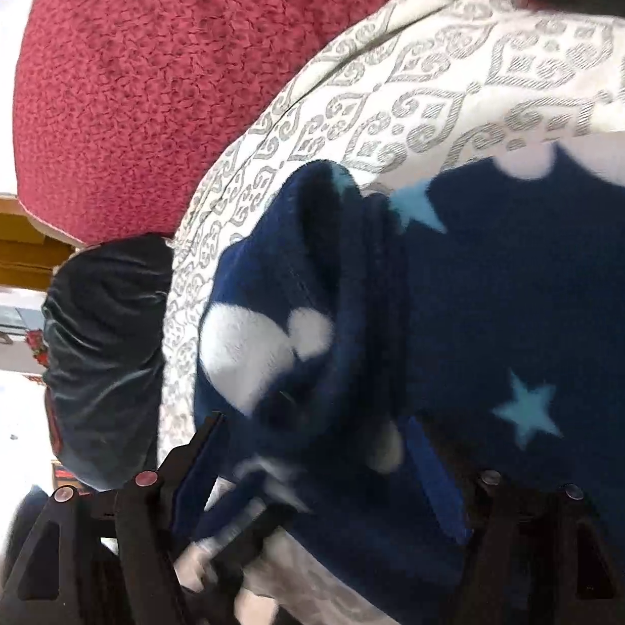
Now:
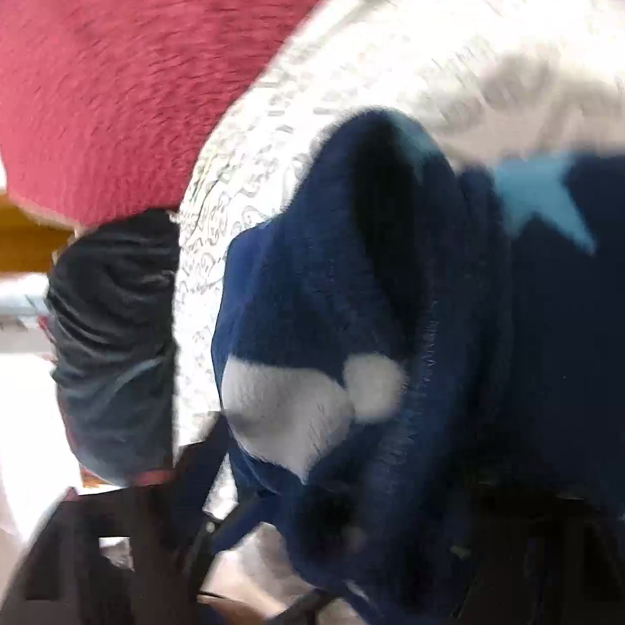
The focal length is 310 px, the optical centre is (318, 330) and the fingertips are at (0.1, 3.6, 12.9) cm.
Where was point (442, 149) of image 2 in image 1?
[359, 184]
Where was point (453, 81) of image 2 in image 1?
[388, 134]
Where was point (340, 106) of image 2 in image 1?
[308, 153]
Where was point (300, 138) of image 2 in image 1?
[279, 178]
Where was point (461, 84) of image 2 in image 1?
[393, 136]
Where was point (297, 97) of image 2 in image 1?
[279, 143]
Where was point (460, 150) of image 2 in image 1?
[382, 182]
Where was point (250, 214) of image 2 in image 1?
[237, 240]
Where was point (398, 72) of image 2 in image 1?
[352, 127]
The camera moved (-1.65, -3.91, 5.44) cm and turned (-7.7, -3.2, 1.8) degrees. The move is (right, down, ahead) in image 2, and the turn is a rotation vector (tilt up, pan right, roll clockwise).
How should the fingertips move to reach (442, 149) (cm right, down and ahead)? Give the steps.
In image 1: (359, 184)
Lens distortion: too large to triangulate
Estimated depth ~ 13.0 cm
Right of the camera ~ 6.3 cm
Down from the camera ~ -9.3 cm
From the fingertips = (right, down, depth) - fingertips = (6.3, -9.3, 13.0) - (0.1, 3.6, 12.9) = (6.2, -12.9, 0.1) cm
Between the fingers? no
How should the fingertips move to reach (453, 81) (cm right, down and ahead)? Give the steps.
In image 1: (388, 134)
Lens distortion: too large to triangulate
Estimated depth ~ 11.2 cm
Right of the camera ~ 7.2 cm
Down from the camera ~ -13.2 cm
From the fingertips = (right, down, depth) - fingertips = (7.2, -13.2, 11.2) - (0.1, 3.6, 12.9) = (7.1, -16.8, -1.7) cm
Between the fingers? no
